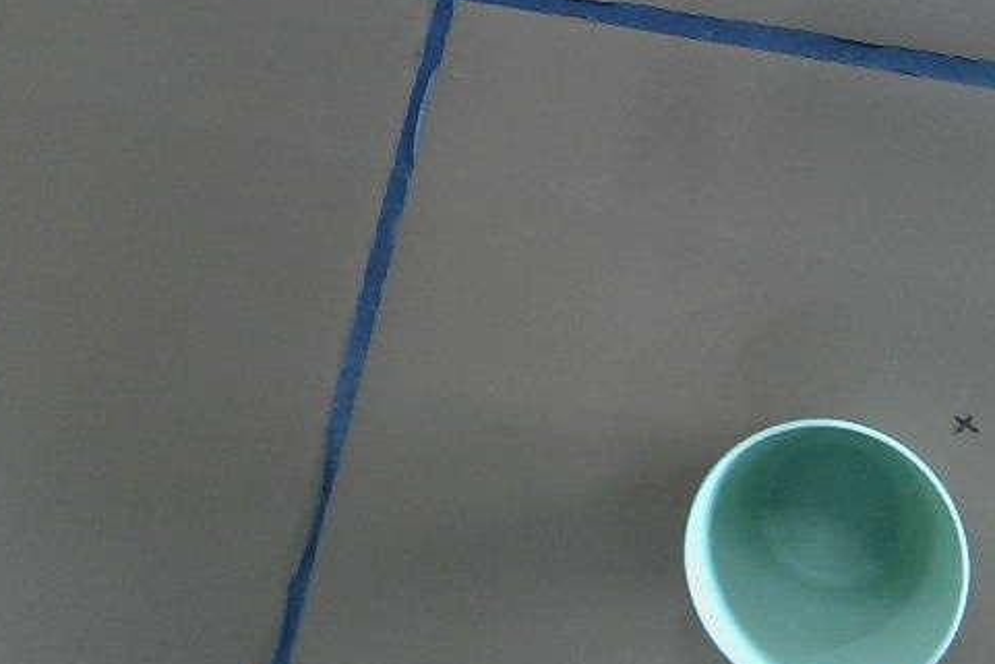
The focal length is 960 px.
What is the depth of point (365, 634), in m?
0.380
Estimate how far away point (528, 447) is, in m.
0.371
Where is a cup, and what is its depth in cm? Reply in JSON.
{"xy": [826, 536], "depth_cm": 33.9}
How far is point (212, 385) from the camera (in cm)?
40.9
